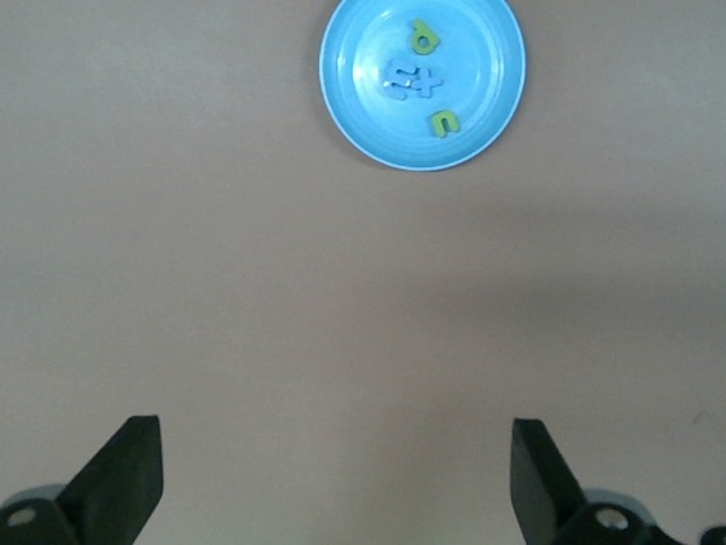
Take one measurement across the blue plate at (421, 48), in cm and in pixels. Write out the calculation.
Physical span: about 20.0 cm
Opposite edges: (320, 65), (525, 65)
Apparent span = 525 - 320 = 205 px
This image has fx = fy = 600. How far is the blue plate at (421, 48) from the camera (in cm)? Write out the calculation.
Depth = focal length * physical span / apparent span = 600 * 20.0 / 205 = 58.5 cm
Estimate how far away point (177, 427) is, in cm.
66.7
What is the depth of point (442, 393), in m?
0.66
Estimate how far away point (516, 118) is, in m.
0.61
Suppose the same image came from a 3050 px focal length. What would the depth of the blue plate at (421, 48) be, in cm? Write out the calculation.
Depth = focal length * physical span / apparent span = 3050 * 20.0 / 205 = 297.6 cm
